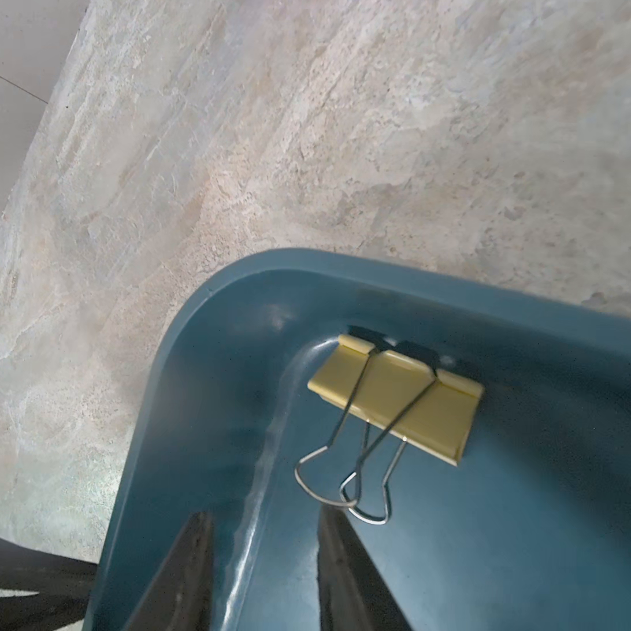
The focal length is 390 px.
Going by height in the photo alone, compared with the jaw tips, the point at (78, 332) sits higher.
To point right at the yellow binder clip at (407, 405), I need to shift 45mm right and 5mm up.
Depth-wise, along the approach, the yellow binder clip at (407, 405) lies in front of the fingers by 36mm.
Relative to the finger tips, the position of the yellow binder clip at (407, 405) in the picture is higher.
